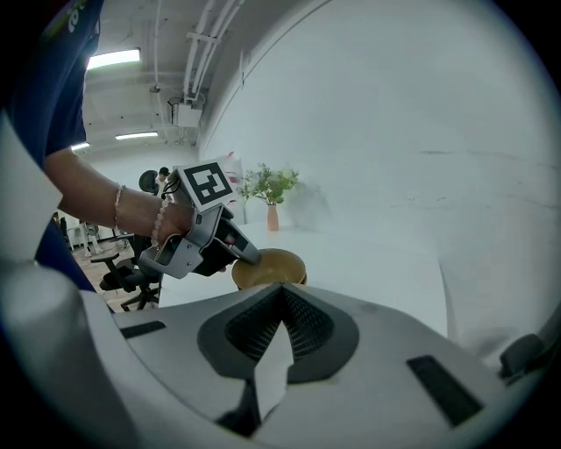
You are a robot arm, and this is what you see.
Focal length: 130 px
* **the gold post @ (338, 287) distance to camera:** gold post not visible
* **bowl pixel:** (268, 268)
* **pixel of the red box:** not visible
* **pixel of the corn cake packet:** no corn cake packet in view
